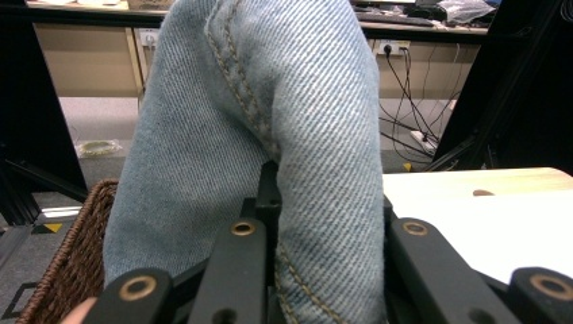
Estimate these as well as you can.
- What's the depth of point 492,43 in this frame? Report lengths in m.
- ~1.142 metres
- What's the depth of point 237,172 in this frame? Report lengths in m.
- ~0.100 metres
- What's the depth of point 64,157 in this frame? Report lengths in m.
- ~1.113 metres
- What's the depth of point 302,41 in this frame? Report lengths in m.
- ~0.072 metres
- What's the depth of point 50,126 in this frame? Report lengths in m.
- ~1.041 metres
